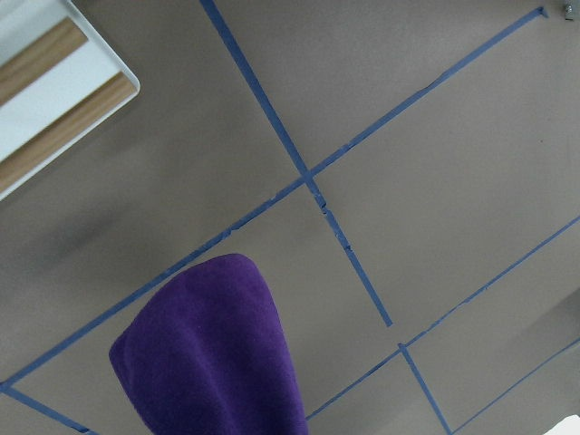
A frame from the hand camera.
Measured from the camera, the farther of the point at (x=92, y=89) and the point at (x=532, y=345) is the point at (x=532, y=345).
Looking at the point at (x=528, y=66) and the point at (x=59, y=232), the one further back is the point at (x=528, y=66).
Of the point at (x=252, y=246) and the point at (x=265, y=38), the lower depth value goes to the point at (x=265, y=38).
The point at (x=364, y=381) appears at a camera distance of 0.715 metres.
